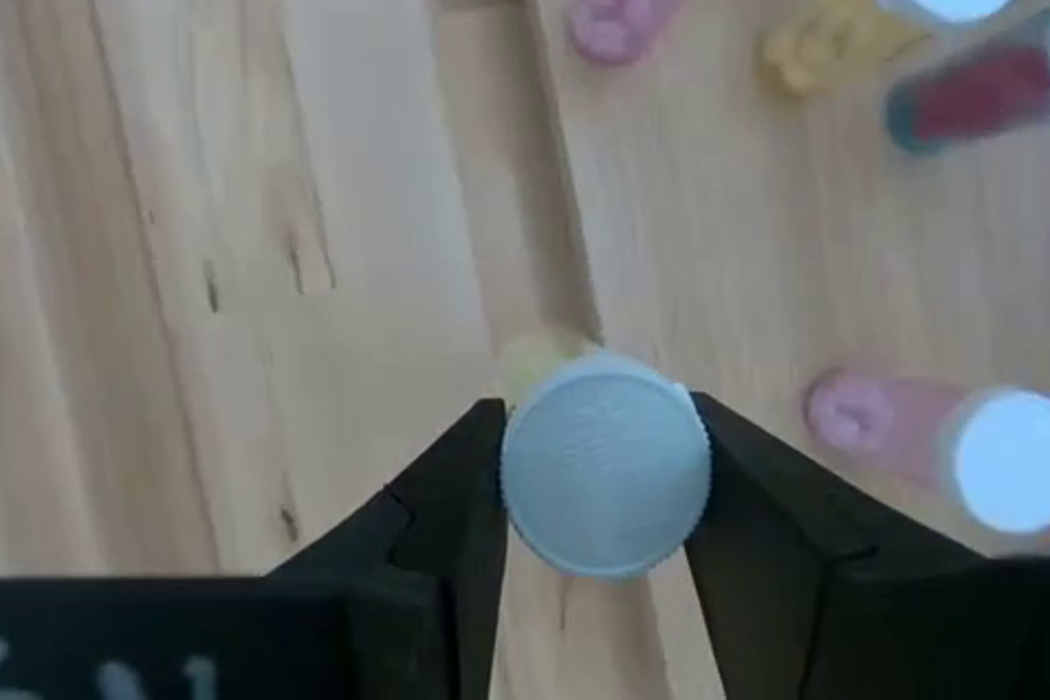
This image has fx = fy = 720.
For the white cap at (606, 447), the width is 2.7 cm.
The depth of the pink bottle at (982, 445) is 13.0 cm.
